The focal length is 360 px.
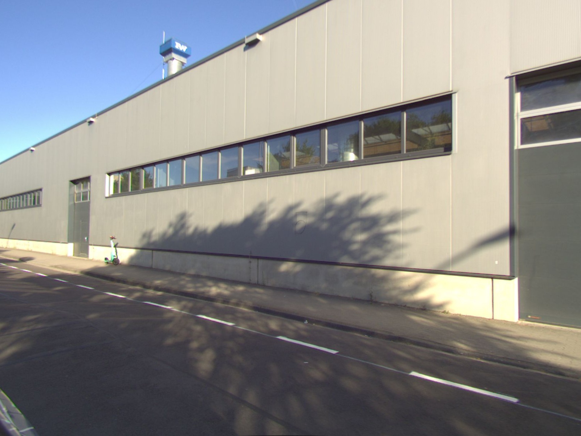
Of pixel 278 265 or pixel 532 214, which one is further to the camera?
pixel 278 265

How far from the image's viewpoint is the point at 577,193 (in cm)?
607

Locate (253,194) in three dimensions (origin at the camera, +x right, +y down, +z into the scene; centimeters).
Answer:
(-109, -67, 1064)

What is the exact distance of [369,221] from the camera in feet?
26.9

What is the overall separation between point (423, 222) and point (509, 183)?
1653 millimetres

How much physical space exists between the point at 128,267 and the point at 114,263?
195 centimetres

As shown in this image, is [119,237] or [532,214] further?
[119,237]

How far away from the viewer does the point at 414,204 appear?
24.8 ft

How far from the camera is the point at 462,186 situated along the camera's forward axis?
6.96 metres

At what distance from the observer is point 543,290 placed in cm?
632

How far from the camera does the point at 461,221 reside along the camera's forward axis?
694 centimetres

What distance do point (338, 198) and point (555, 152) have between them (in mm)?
4233

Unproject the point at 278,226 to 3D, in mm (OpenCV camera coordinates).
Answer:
(-335, 230, 9967)

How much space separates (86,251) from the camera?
63.6 ft

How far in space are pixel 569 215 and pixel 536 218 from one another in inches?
18.4

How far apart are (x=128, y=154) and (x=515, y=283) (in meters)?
15.1

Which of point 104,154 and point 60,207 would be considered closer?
point 104,154

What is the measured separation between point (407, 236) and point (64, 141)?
21.8 meters

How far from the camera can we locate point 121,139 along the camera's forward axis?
1649 centimetres

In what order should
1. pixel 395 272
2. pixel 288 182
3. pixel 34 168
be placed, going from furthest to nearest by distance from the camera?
pixel 34 168 → pixel 288 182 → pixel 395 272

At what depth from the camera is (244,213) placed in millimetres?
10848

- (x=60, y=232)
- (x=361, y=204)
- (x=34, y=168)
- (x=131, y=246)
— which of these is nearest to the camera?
(x=361, y=204)

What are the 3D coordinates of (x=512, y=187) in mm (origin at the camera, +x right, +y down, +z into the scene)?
(3915, -525, 6442)
